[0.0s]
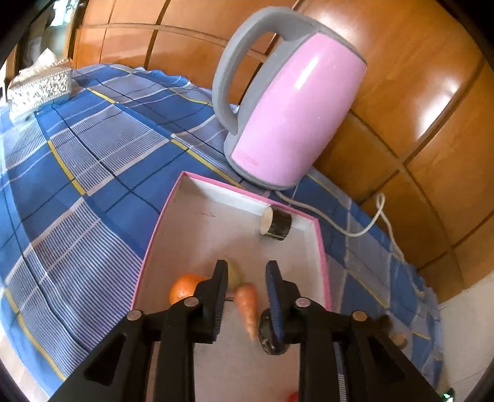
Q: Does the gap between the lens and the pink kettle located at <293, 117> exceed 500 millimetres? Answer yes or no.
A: No.
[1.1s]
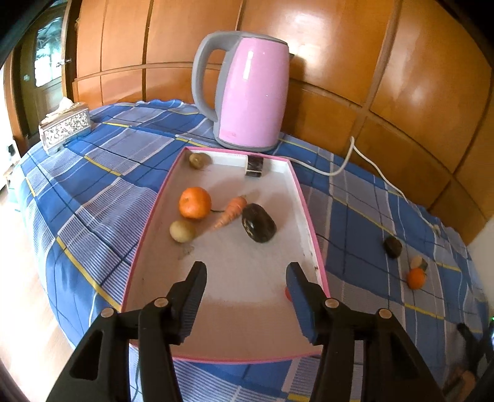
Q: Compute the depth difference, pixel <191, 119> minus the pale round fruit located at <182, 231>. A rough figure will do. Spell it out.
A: Two hundred sixty-six millimetres.
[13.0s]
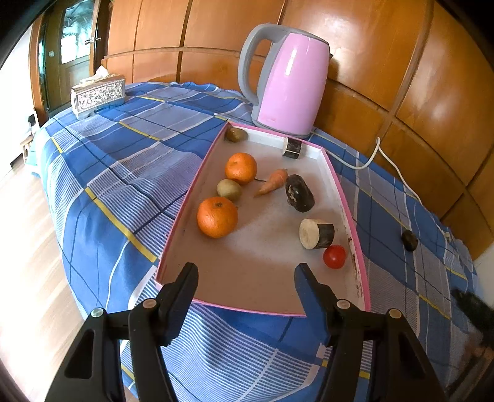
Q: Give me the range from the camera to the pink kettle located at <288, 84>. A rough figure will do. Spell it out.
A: Two hundred ninety-four millimetres.
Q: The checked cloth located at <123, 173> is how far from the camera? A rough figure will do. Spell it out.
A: Two hundred twenty-two millimetres.
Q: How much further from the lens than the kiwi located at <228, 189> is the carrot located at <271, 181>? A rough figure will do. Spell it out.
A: Thirty-seven millimetres.
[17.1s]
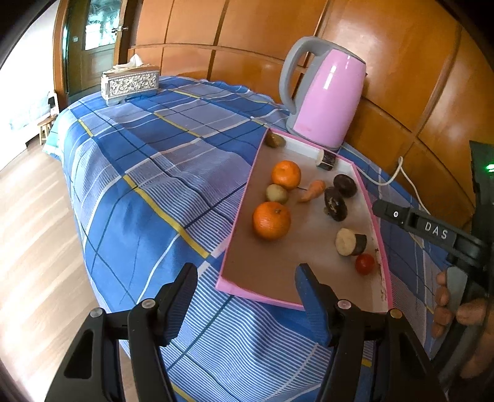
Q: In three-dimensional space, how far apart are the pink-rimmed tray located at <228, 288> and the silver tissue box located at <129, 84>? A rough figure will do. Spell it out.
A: Five hundred sixty millimetres.
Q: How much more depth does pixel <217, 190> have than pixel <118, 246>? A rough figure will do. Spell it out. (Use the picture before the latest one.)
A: Fifty-three millimetres.
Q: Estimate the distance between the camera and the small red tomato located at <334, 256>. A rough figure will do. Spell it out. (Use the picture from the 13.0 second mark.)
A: One hundred seventy-seven millimetres.
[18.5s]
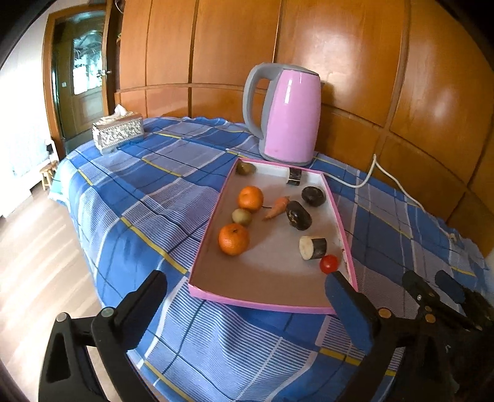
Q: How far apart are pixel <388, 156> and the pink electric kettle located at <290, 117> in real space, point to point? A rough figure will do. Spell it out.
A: Three hundred forty-nine millimetres.
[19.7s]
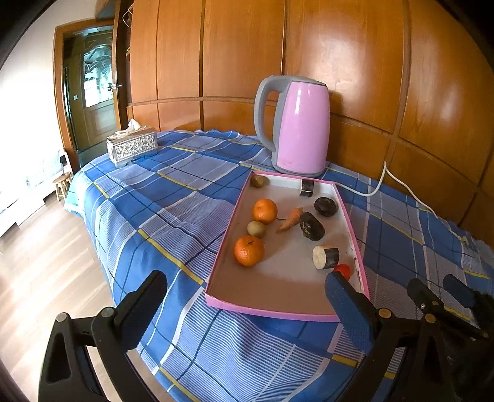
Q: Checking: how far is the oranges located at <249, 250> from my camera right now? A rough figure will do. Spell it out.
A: Two hundred twenty-seven millimetres.
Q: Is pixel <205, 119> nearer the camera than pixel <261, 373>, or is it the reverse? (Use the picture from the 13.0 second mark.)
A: Pixel <261, 373>.
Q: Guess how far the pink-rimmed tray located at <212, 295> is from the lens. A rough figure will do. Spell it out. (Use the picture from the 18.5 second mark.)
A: One hundred seventy millimetres.
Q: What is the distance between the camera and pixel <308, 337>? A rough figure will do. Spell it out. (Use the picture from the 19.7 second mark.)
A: One hundred sixty-nine millimetres.
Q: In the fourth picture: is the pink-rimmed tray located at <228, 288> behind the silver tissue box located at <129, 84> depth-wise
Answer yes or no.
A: No.
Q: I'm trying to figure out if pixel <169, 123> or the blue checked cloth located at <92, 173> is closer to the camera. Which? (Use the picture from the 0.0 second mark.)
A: The blue checked cloth located at <92, 173>.
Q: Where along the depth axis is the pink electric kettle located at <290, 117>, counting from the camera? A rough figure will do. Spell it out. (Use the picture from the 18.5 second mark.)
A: Three hundred seventy millimetres.
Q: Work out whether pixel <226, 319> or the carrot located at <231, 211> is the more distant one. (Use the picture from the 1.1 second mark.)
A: The carrot located at <231, 211>.
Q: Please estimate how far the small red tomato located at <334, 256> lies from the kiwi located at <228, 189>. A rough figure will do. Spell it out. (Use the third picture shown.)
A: One hundred thirty-four millimetres.
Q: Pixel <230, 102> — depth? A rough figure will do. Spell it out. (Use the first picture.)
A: Four hundred eight millimetres.
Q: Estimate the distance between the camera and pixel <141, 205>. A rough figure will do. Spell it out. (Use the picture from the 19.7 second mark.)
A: Three hundred forty-nine millimetres.
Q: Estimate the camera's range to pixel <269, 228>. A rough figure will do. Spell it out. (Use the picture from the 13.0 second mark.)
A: Two hundred nine millimetres.
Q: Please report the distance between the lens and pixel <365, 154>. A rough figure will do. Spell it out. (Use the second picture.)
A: Four hundred thirty-nine millimetres.
